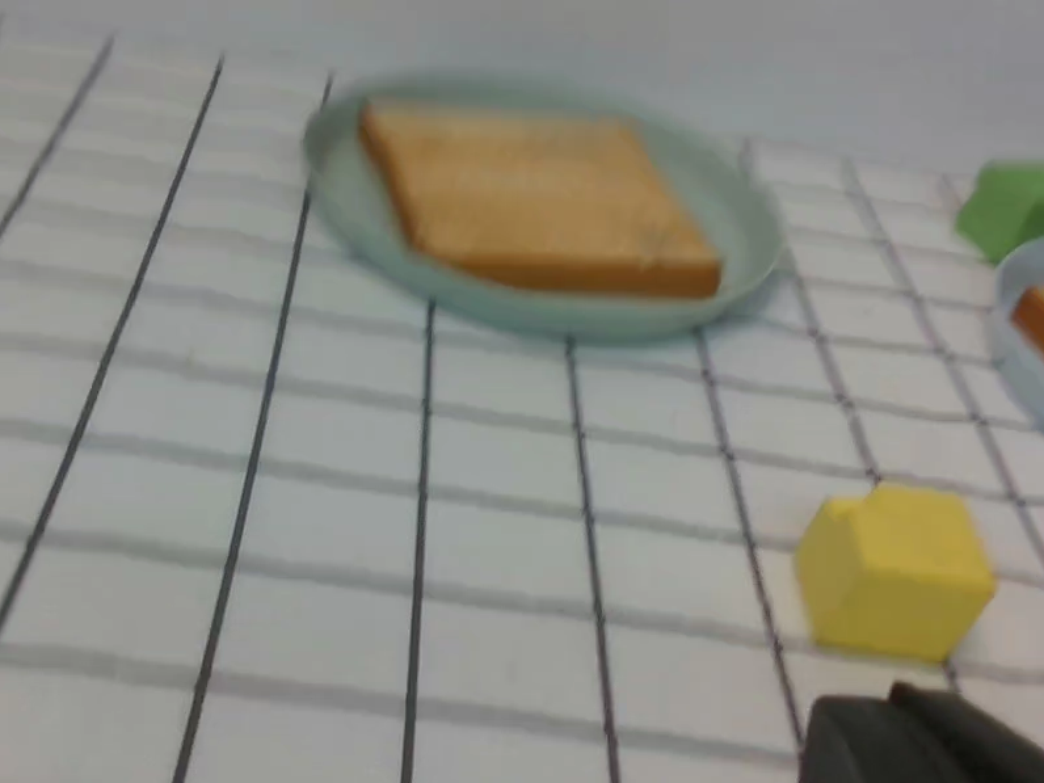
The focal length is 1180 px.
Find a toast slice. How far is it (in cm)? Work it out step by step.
Pixel: (530, 194)
Edge pixels: (387, 189), (686, 213)
Apparent span = √((686 - 387)² + (213 - 189)²) = 300 px
Actual span ≈ 11.6 cm
Depth = focal length · actual span / apparent span = 1180 · 11.6 / 300 = 45.6 cm
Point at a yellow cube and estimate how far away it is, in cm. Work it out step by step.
Pixel: (892, 562)
Edge pixels: (795, 555), (995, 585)
Apparent span = √((995 - 795)² + (585 - 555)²) = 202 px
Actual span ≈ 5.1 cm
Depth = focal length · actual span / apparent span = 1180 · 5.1 / 202 = 29.8 cm
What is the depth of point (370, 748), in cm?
26.6
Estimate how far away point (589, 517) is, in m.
0.34
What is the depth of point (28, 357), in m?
0.35
